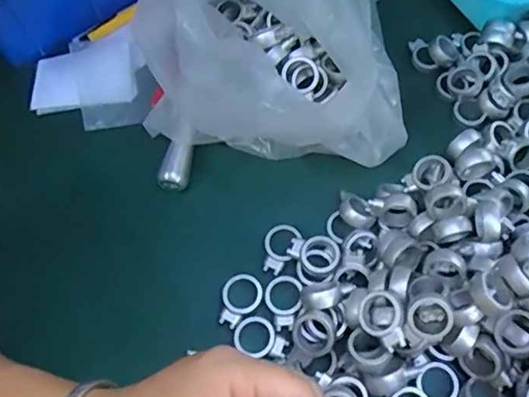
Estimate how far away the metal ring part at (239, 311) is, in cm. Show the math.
Opposite edges: (233, 276), (233, 329)
Real size ≈ 3.4 cm
Size in the image = 329 − 276 = 53 px
Focal length ≈ 540 px
Distance from the camera = focal length × real size / size in the image = 540 × 3.4 / 53 = 34.6 cm
